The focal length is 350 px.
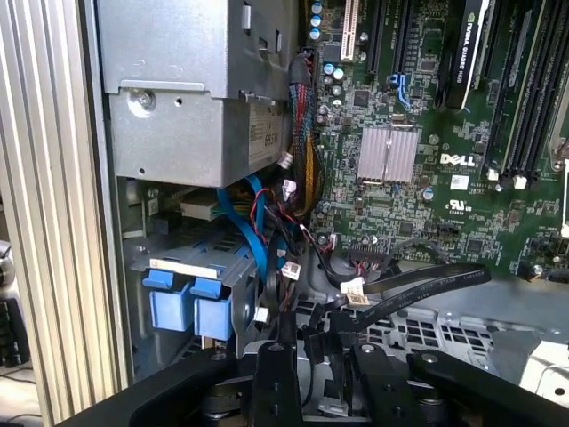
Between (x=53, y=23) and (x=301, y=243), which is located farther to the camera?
(x=53, y=23)

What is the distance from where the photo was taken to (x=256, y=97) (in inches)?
7.76

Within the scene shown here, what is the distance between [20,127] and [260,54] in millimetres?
342

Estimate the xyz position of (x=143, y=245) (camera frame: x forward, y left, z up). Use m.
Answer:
(0.224, 0.091, -0.018)

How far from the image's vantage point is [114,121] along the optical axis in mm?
179

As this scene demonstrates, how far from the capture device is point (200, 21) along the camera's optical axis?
0.509 ft

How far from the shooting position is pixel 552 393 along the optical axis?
232 mm

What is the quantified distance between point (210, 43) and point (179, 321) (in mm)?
158

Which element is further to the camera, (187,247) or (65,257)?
(65,257)

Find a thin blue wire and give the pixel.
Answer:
(258, 247)

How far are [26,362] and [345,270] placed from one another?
0.640 meters

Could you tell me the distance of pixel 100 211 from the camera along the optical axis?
0.193 m

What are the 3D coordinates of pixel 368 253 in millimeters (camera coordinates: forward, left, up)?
(314, -75, -32)

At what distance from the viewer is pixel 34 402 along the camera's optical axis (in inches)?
26.43

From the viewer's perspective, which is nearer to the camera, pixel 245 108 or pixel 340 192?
pixel 245 108

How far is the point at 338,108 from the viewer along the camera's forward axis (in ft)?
0.947

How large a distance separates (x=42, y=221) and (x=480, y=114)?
1.565 feet

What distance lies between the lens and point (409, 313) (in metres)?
0.339

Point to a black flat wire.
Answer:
(418,286)
